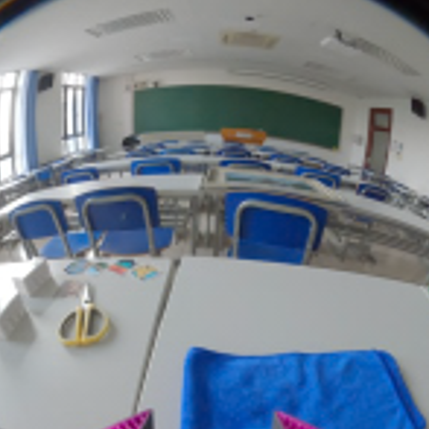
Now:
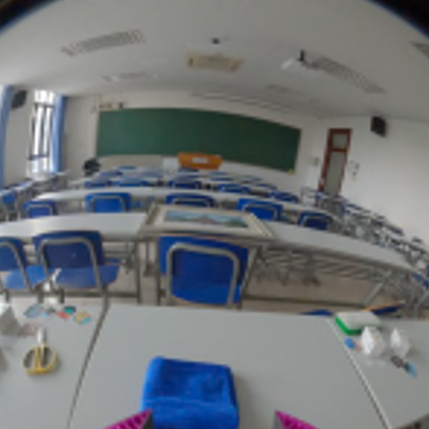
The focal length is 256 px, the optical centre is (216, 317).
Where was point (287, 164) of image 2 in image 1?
[331, 142]
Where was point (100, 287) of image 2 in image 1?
[154, 252]
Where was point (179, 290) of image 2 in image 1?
[247, 254]
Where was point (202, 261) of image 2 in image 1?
[275, 221]
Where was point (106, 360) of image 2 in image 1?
[186, 324]
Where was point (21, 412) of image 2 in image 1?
[53, 404]
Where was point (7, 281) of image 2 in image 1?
[44, 250]
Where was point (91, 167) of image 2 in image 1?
[131, 144]
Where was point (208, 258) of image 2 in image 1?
[282, 217]
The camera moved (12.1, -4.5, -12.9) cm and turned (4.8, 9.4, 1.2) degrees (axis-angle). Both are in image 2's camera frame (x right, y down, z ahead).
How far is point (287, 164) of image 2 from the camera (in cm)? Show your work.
Match in image 1: (331, 142)
Lens distortion: too large to triangulate
Depth ≈ 629.1 cm
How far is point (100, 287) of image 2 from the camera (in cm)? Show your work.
Match in image 1: (154, 252)
Lens distortion: too large to triangulate
Depth ≈ 123.9 cm
